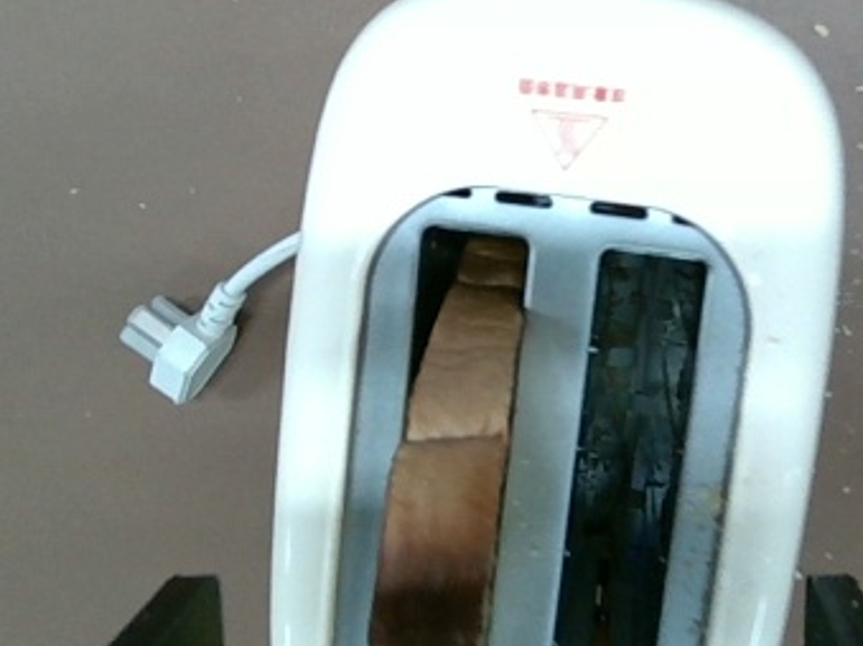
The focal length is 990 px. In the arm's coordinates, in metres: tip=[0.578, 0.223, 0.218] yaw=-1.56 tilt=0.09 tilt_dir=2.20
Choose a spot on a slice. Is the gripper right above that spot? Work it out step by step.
Slice: at (451, 548)
Where the gripper would land: (557, 442)
Offset right in the image ≈ -0.011 m
Offset up in the image ≈ 0.009 m (measured in the arm's xy plane; from this camera angle, the point appears below the landing spot)
Image right, in the arm's axes = (cos(yaw), sin(yaw)) = (cos(-1.56), sin(-1.56)) = (0.011, -1.000)
Image up, in the arm's axes = (-sin(yaw), cos(yaw)) = (1.000, 0.011)
Move = offset right × image right + offset up × image up = -0.011 × (0.011, -1.000) + 0.009 × (1.000, 0.011) = (0.009, 0.011) m
Target = tip + move = (0.578, 0.223) + (0.009, 0.011) = (0.587, 0.234) m
Length of the move = √(0.009² + 0.011²) = 0.014 m
Lined up (within 0.02 m)? 0.014 < 0.02, so yes
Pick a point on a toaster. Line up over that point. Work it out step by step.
Toaster: at (563, 138)
Where the gripper would land: (557, 442)
Offset right in the image ≈ 0.003 m
Offset up in the image ≈ 0.073 m
Image right, in the arm's axes = (cos(yaw), sin(yaw)) = (cos(-1.56), sin(-1.56)) = (0.011, -1.000)
Image up, in the arm's axes = (-sin(yaw), cos(yaw)) = (1.000, 0.011)
Move = offset right × image right + offset up × image up = 0.003 × (0.011, -1.000) + 0.073 × (1.000, 0.011) = (0.073, -0.002) m
Target = tip + move = (0.578, 0.223) + (0.073, -0.002) = (0.651, 0.221) m
Length of the move = √(0.073² + (-0.002)²) = 0.073 m
Already lined up (within 0.02 m)? 0.073 ≥ 0.02, so no
